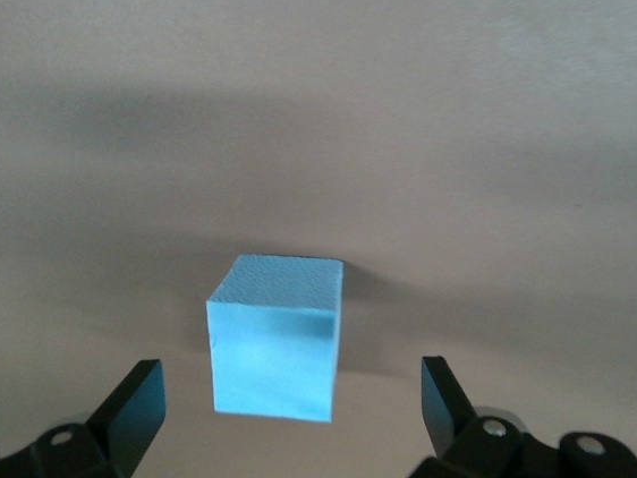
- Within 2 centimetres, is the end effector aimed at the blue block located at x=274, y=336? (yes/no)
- yes
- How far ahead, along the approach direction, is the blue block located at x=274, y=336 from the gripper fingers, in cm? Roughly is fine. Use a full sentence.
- The gripper's remaining advance to be level with the blue block located at x=274, y=336 is 3 centimetres.
